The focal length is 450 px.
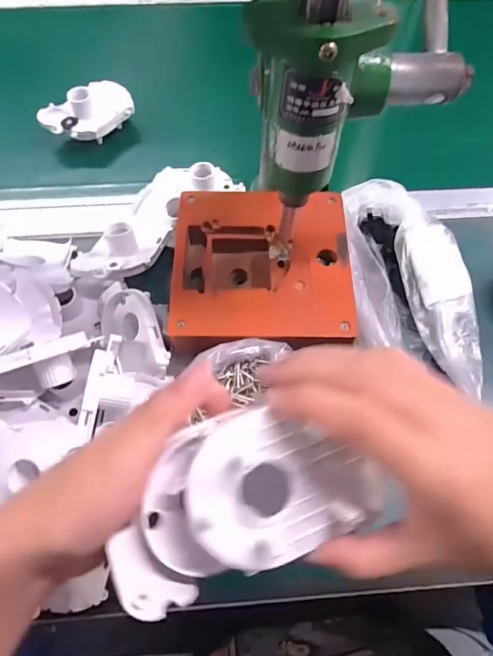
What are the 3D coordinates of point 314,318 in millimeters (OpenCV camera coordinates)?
(55, -8, 365)

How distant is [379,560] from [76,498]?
0.13m

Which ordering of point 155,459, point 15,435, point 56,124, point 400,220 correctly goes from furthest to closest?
point 56,124 → point 400,220 → point 15,435 → point 155,459

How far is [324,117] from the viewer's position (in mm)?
241

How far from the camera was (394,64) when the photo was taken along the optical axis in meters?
0.26

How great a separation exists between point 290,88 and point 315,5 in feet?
0.12

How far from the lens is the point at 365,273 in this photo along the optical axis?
415 mm

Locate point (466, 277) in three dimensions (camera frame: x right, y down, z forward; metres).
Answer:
(0.210, -0.048, 0.430)

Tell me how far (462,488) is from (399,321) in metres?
0.29

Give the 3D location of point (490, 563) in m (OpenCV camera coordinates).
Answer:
(0.094, 0.091, 0.173)

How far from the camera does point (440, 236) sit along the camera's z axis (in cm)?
44.0

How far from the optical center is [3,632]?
7.78 inches

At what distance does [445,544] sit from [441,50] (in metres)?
0.27

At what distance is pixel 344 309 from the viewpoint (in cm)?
36.7

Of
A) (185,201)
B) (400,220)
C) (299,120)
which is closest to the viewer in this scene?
(299,120)

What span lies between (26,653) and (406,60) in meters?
0.58

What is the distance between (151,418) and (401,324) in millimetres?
315

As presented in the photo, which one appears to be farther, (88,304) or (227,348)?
(88,304)

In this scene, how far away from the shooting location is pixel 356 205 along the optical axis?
442 millimetres

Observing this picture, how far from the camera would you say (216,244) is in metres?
0.41

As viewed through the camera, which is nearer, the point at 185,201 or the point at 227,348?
the point at 227,348

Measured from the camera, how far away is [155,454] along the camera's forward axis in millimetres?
188
